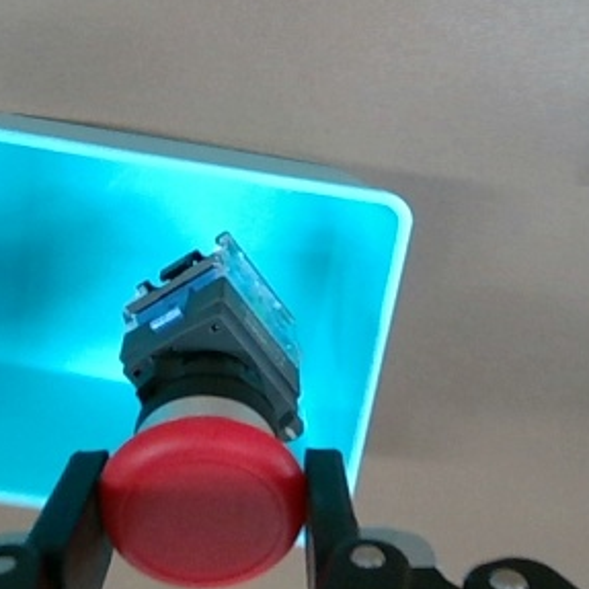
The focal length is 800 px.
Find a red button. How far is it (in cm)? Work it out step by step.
Position in the image: (204, 499)
Opposite edges: (99, 501), (304, 501)
Span in pixels = 304 - 99 = 205 px
Actual span ≈ 3.7 cm
Depth = focal length × actual span / span in pixels = 800 × 3.7 / 205 = 14.4 cm
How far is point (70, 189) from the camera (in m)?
0.280
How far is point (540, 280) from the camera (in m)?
0.290
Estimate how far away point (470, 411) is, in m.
0.302
